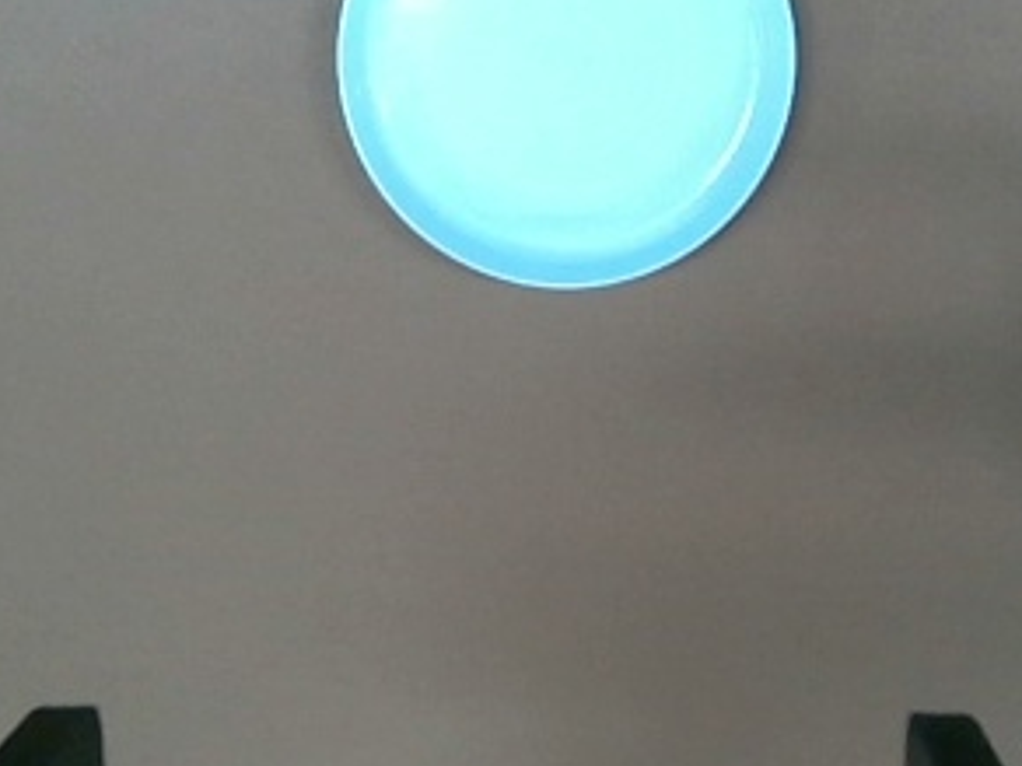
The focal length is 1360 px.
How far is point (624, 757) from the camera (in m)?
0.628
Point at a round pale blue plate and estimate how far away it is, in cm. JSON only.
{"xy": [565, 36], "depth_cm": 56.2}
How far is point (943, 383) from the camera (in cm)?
59.5
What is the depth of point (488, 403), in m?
0.596
